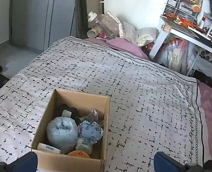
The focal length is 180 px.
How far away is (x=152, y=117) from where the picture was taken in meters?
0.59

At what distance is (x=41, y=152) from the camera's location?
0.32m

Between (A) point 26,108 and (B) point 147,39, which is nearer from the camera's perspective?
(A) point 26,108

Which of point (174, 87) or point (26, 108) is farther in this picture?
point (174, 87)

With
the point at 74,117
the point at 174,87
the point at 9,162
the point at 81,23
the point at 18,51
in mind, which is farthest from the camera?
the point at 18,51

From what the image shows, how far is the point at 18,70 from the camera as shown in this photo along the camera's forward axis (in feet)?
4.62

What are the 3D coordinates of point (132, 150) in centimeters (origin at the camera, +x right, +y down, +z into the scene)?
(7.6, 17.4, 46.5)

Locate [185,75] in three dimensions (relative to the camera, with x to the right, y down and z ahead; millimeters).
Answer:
(600, -97, 1259)

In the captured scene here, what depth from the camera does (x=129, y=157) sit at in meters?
0.44

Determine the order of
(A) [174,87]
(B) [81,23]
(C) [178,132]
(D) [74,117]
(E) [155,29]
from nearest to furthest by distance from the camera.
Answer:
(D) [74,117] → (C) [178,132] → (A) [174,87] → (B) [81,23] → (E) [155,29]

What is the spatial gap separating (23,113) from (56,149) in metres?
0.21

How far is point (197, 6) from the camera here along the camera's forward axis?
100.1 cm

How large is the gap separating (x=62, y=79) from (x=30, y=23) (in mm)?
1218

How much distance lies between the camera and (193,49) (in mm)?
1256

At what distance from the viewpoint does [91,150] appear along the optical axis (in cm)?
40.5

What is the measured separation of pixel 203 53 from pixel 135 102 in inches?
33.46

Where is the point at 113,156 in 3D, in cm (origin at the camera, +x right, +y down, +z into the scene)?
(2.0, 18.2, 44.0)

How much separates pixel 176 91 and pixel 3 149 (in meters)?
0.71

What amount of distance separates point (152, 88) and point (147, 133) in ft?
0.82

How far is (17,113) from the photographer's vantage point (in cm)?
48.8

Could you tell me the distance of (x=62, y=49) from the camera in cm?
83.8

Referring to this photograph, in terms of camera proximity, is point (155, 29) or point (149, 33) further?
point (155, 29)

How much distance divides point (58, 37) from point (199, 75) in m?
1.27
